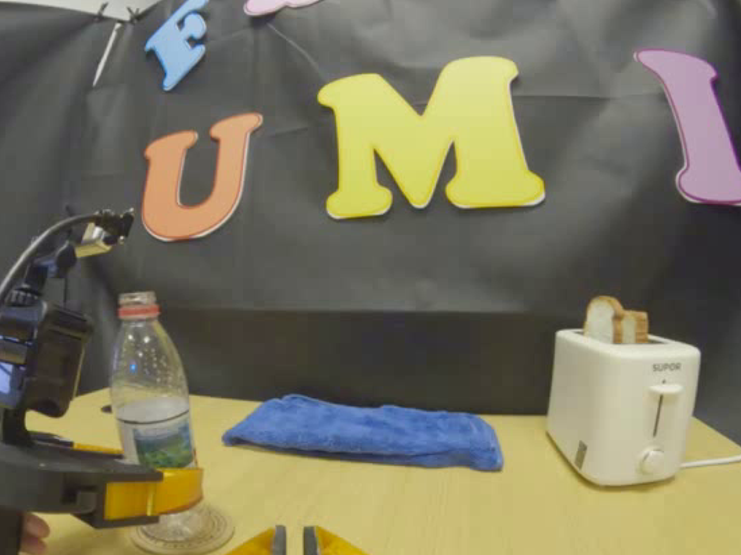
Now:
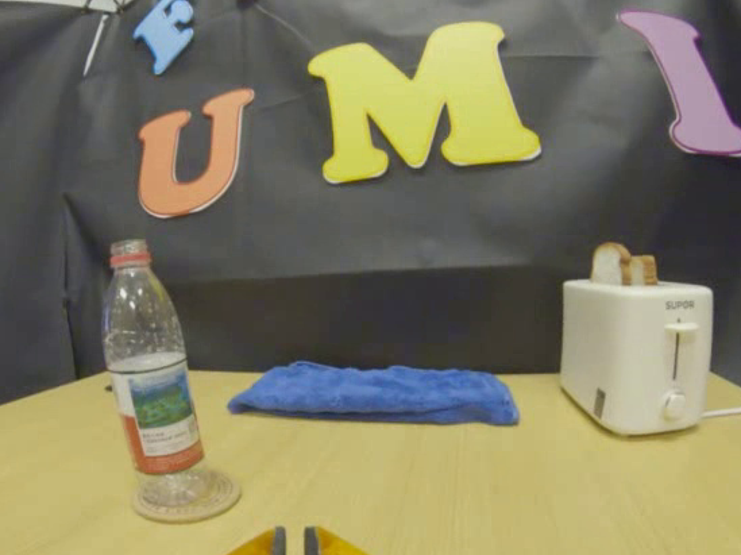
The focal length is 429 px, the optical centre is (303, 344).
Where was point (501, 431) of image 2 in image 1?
[484, 476]
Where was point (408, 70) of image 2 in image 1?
[418, 106]
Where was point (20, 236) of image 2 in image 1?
[22, 249]
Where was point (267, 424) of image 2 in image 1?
[261, 459]
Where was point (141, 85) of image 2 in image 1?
[150, 100]
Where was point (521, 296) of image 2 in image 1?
[514, 341]
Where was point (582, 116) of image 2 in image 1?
[589, 161]
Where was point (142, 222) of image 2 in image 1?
[144, 242]
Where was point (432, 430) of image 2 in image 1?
[418, 473]
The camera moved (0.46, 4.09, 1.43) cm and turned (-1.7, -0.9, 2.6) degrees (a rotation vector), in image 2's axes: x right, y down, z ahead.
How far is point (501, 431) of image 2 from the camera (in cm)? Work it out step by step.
In image 1: (484, 476)
Lens distortion: too large to triangulate
Depth: about 41.6 cm
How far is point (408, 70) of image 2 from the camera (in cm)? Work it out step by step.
In image 1: (418, 106)
Lens distortion: too large to triangulate
Depth: about 58.5 cm
